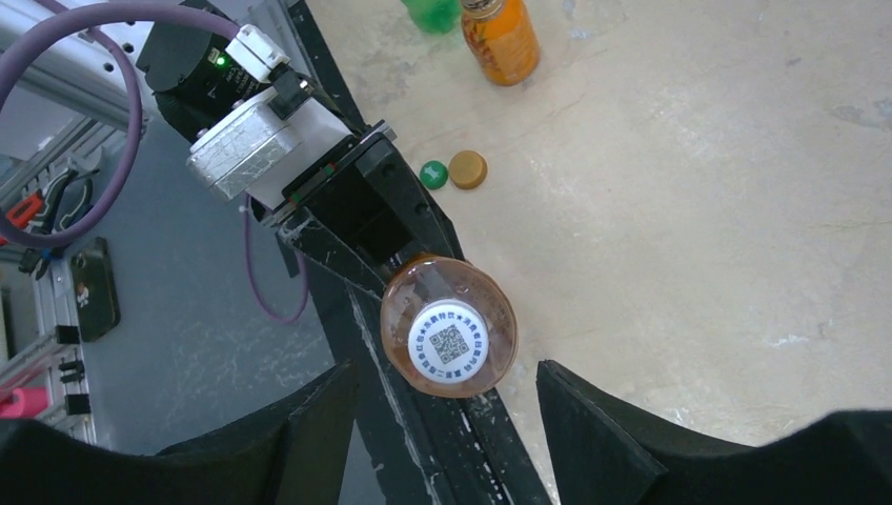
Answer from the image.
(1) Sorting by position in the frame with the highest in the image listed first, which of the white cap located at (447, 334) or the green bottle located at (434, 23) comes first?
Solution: the green bottle
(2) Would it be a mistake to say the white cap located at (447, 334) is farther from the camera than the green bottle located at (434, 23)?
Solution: yes
